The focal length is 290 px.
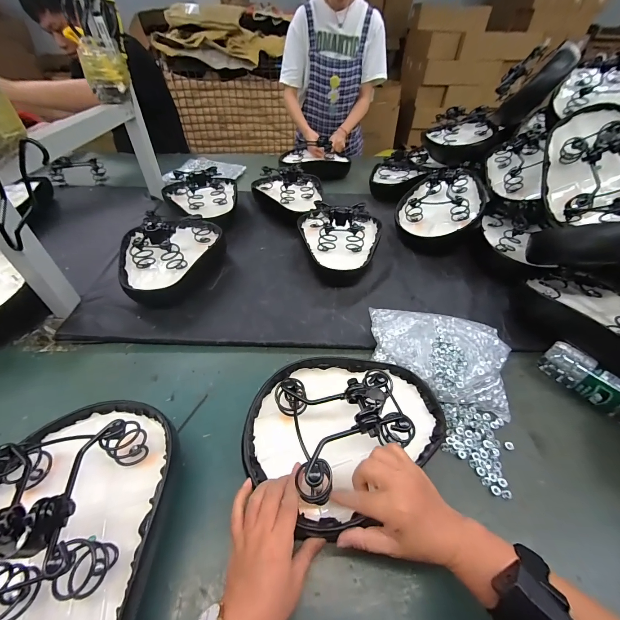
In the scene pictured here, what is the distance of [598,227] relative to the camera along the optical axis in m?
0.51

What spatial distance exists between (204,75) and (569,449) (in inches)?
92.20

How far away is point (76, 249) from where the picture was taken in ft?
2.57

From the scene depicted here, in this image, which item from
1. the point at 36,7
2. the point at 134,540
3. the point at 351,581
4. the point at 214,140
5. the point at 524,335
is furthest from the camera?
the point at 214,140

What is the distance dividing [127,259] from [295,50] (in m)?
1.08

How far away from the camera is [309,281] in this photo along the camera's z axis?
698mm

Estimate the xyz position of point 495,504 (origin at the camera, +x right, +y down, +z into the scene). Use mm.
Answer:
(256, 269, 401)

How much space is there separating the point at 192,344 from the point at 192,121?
6.373 feet

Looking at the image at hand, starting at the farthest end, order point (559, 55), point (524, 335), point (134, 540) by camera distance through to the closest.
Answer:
point (559, 55), point (524, 335), point (134, 540)

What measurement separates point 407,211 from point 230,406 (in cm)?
66.5

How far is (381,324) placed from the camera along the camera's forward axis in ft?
1.89

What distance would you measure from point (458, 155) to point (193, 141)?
1.77 m

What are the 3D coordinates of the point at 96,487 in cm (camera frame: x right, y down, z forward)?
(-26.5, 22.0, 36.0)

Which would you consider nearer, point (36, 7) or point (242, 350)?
point (242, 350)

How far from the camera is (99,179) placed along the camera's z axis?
3.497 ft

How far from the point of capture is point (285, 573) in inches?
11.50

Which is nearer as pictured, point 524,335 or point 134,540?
point 134,540

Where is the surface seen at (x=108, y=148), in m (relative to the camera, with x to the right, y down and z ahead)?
(-0.931, -0.746, 1.343)

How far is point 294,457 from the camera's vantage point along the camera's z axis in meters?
0.39

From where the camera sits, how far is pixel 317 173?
1144 mm

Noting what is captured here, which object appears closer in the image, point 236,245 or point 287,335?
point 287,335

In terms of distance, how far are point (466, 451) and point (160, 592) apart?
0.44 metres

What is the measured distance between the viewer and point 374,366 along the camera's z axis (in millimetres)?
476
